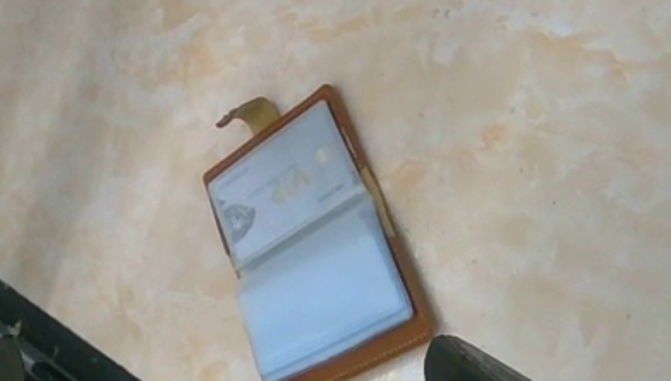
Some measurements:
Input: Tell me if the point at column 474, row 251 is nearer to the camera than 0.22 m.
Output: no
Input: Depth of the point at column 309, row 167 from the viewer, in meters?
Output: about 0.419 m
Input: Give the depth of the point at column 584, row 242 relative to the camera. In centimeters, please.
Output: about 34.0 cm
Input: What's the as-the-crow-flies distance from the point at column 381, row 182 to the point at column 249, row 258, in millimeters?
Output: about 89 mm
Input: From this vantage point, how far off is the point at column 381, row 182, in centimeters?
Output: about 40.4 cm
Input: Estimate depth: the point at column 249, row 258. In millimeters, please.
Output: about 429 mm
